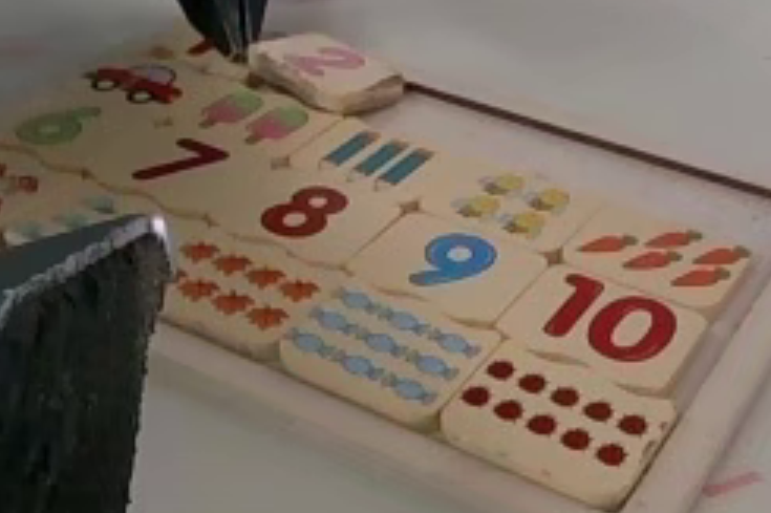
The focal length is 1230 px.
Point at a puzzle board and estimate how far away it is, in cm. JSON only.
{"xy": [423, 432], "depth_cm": 21.7}
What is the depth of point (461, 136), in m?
0.310
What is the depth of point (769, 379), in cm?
23.7
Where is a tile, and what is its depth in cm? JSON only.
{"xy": [533, 417], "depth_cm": 21.9}
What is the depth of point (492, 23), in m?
0.371
